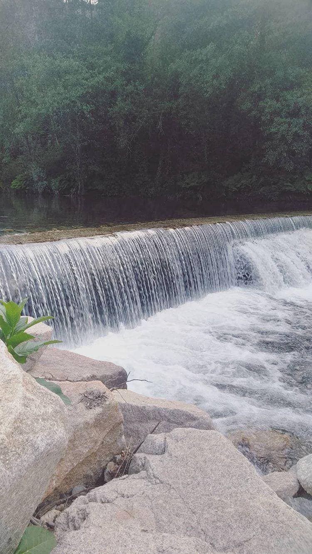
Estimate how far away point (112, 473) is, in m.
2.576
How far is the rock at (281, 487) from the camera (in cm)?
301.4
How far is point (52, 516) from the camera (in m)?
2.107
